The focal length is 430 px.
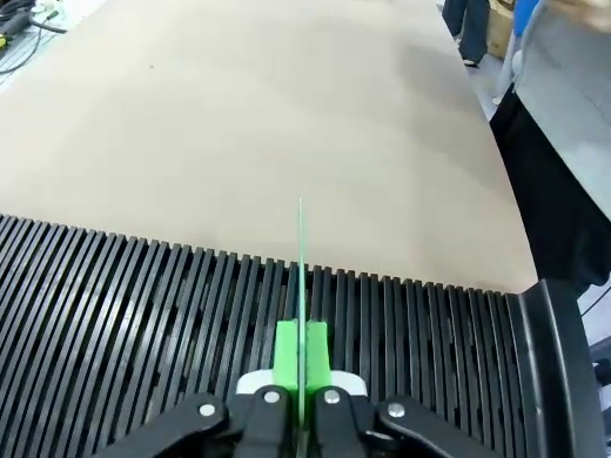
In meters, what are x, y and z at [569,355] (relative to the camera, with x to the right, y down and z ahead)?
(0.175, 0.083, 0.232)

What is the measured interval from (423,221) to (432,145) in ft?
0.375

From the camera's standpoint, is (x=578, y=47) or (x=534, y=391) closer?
(x=534, y=391)

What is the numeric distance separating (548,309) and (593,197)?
0.222 meters

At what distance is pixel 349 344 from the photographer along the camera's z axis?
0.248 metres

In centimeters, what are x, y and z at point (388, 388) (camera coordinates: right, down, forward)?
(4.9, 9.3, 23.2)

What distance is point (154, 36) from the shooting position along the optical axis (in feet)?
1.673

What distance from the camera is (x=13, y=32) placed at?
733mm

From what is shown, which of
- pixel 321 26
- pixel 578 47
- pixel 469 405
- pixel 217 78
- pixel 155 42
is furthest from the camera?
pixel 321 26

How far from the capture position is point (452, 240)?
33.8cm

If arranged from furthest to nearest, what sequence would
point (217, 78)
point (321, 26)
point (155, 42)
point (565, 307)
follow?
point (321, 26) → point (155, 42) → point (217, 78) → point (565, 307)

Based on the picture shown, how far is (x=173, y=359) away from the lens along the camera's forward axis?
225 millimetres

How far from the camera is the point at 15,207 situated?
0.985 feet

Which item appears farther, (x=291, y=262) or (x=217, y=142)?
(x=217, y=142)

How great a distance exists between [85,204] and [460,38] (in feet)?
9.448

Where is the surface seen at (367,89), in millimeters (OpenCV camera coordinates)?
(73, -163, 473)

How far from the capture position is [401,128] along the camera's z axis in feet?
1.415

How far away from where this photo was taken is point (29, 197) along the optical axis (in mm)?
309

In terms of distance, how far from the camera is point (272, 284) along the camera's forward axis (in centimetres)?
26.8

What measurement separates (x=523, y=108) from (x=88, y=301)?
50.8 cm

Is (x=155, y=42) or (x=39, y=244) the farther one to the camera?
(x=155, y=42)

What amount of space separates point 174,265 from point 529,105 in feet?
1.403

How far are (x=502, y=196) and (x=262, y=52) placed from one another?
0.337 m
